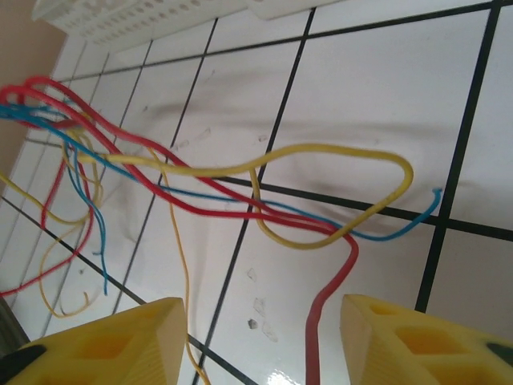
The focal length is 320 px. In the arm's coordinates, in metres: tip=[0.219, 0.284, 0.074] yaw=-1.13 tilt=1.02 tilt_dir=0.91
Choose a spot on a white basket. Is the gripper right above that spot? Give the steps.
White basket: pixel (116, 24)
Spot straight below the gripper: (347, 316)
Error right in the picture ~ -0.182 m
Error up in the picture ~ 0.274 m
Picture right, in the arm's axes = (cos(yaw), sin(yaw)) = (cos(-1.13), sin(-1.13)) = (0.427, -0.904)
Picture up, in the arm's axes = (-sin(yaw), cos(yaw)) = (0.904, 0.427)
Move = error right * picture right + error up * picture up = -0.182 * (0.427, -0.904) + 0.274 * (0.904, 0.427) = (0.170, 0.282) m
New position = tip + move = (0.219, 0.284) + (0.170, 0.282) = (0.389, 0.566) m
Length of the move = sqrt(0.170**2 + 0.282**2) = 0.329 m
Lined up (within 0.02 m)? 0.329 >= 0.02, so no
